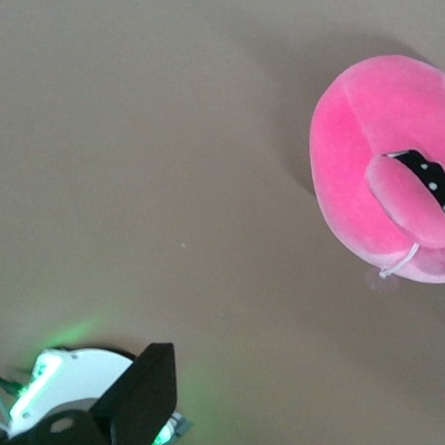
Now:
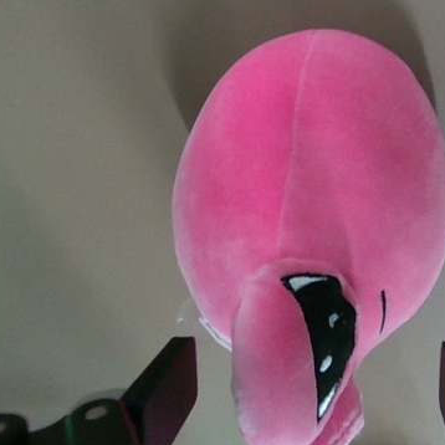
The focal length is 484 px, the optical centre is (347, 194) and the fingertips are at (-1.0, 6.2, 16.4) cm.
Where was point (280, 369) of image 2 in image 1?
[397, 179]
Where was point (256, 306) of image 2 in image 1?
[374, 168]
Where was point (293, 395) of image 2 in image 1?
[415, 192]
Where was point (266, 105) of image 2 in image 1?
[336, 114]
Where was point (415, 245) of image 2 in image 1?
out of view
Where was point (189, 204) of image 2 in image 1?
[329, 192]
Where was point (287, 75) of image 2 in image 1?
[337, 94]
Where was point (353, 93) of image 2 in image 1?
[375, 77]
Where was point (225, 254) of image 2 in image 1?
[359, 195]
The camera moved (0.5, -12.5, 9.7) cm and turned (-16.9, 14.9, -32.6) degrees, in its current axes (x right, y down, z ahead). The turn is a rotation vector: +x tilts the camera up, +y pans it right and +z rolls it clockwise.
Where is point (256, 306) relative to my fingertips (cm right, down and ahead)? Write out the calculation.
In image 1: (374, 168)
Lens distortion: small
Without the rotation = (374, 168) rotated by (16.9, -14.9, 32.6) degrees = (304, 8)
Parallax in y = 8 - 306 = -298 px
Pixels from centre = 8 - 194 = -186 px
Depth = (focal length · move down - pixels from centre · move ahead) / parallax = (484 · (-12.5) - (-186) · 9.7) / (-298) = (-6050 - (-1804.2)) / (-298) = -4245.8 / (-298) = 14.2 cm
Right of the camera = (x - centre x) · depth / focal length = (256 - 347) · 14.2 / 484 = -2.7 cm
Down from the camera = (y - centre y) · depth / focal length = (306 - 194) · 14.2 / 484 = 3.3 cm
Offset = (right, down, depth) - fingertips = (-2.7, 3.3, 14.2) - (-1.0, 6.2, 16.4) = (-1.7, -2.9, -2.2) cm
Between the fingers? no
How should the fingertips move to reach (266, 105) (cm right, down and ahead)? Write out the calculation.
In image 1: (336, 114)
Lens distortion: small
Without the rotation = (336, 114) rotated by (16.9, -14.9, 32.6) degrees = (301, -72)
Parallax in y = -72 - 105 = -177 px
Pixels from centre = -72 - 194 = -266 px
Depth = (focal length · move down - pixels from centre · move ahead) / parallax = (484 · (-12.5) - (-266) · 9.7) / (-177) = (-6050 - (-2580.2)) / (-177) = -3469.8 / (-177) = 19.6 cm
Right of the camera = (x - centre x) · depth / focal length = (266 - 347) · 19.6 / 484 = -3.3 cm
Down from the camera = (y - centre y) · depth / focal length = (105 - 194) · 19.6 / 484 = -3.6 cm
Offset = (right, down, depth) - fingertips = (-3.3, -3.6, 19.6) - (-1.0, 6.2, 16.4) = (-2.3, -9.8, 3.2) cm
Between the fingers? no
